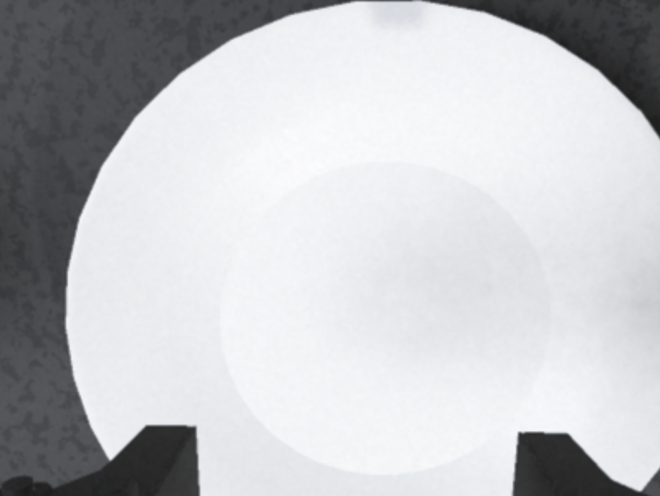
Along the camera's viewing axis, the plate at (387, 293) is 19.7 cm out.
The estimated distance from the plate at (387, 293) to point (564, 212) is 5.9 cm.
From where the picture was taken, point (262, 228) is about 19.5 cm away.
